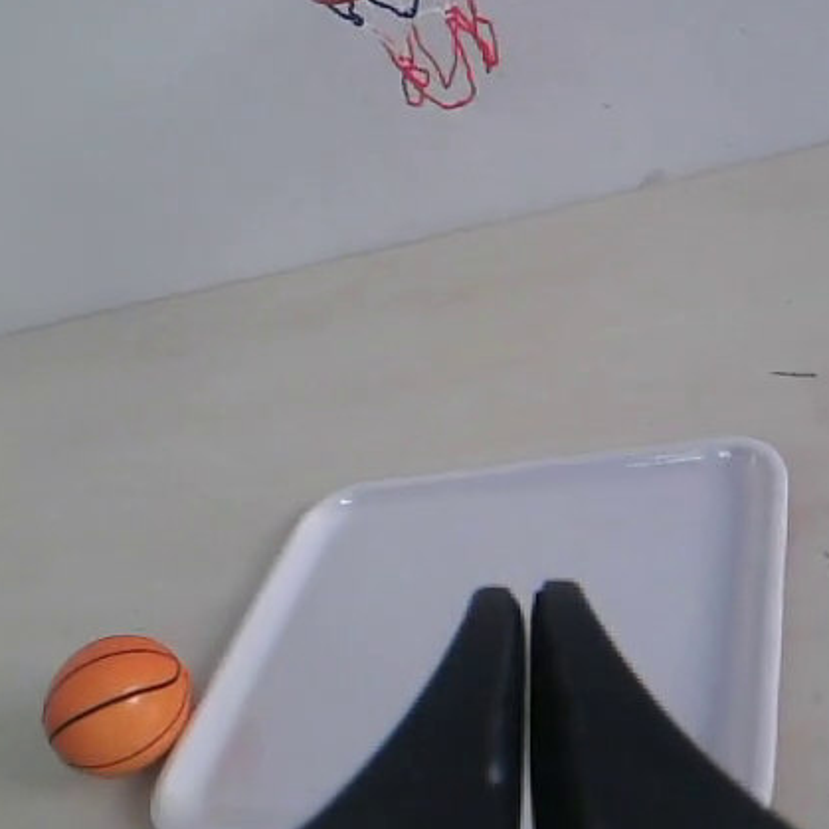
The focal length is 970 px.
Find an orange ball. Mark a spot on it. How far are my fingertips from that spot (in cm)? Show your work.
Where the fingertips would meet: at (519, 653), depth ≈ 12.0 cm
Orange ball: at (117, 705), depth ≈ 41.1 cm
Forward = object depth - fingertip depth = 41.1 - 12.0 = 29.1 cm
Right of the fingertips ≈ -16.9 cm
Down from the fingertips ≈ 9.8 cm
Distance = sqrt(forward^2 + right^2 + down^2) = sqrt(29.1^2 + (-16.9)^2 + 9.8^2) = 35.0 cm
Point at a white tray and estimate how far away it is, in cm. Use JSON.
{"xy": [764, 616], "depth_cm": 36.5}
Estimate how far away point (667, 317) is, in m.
0.555
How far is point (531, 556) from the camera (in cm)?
44.5
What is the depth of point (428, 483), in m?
0.512
